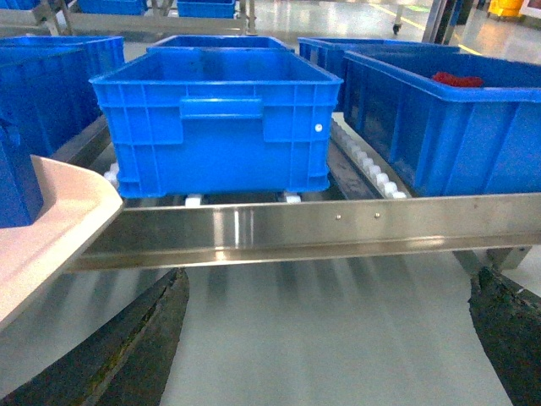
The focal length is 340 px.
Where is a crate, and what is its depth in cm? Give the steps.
Pixel: (205, 120)
Edge pixels: (109, 124), (330, 116)
Size in pixels = sqrt((330 - 109)**2 + (124 - 116)**2) = 221 px
Actual size ~ 29.0 cm
Depth = focal length * actual size / size in pixels = 340 * 29.0 / 221 = 44.6 cm
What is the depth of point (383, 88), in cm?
64.6
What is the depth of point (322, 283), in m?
0.833
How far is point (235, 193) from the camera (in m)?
0.508
